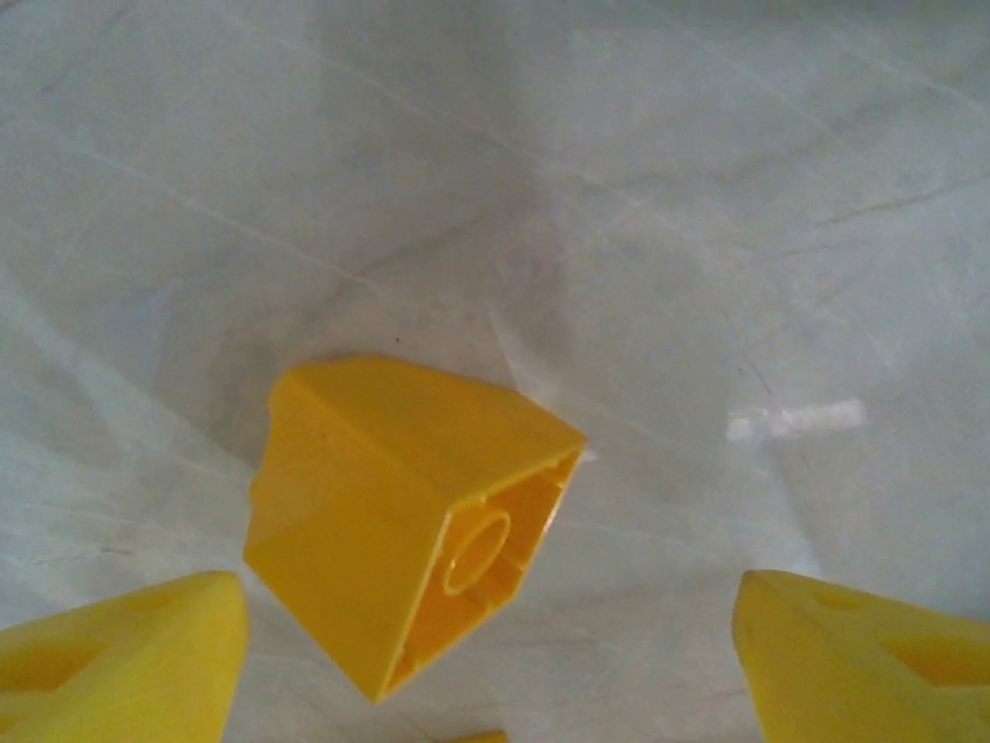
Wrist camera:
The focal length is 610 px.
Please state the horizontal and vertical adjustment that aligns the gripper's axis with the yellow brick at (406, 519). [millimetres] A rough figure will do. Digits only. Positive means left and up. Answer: 9, 30
